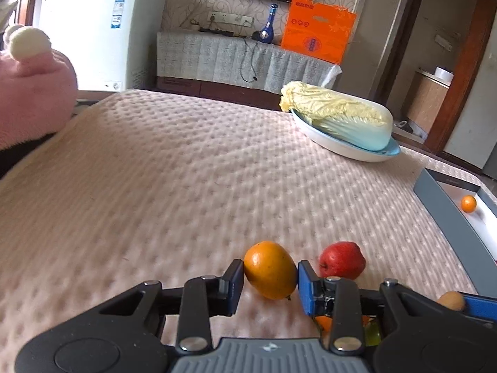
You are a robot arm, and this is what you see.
Side to side, the width of the small orange at <271, 270> is about 28 mm.
From the look of it, the small orange at <271, 270> is 144 mm from the camera.
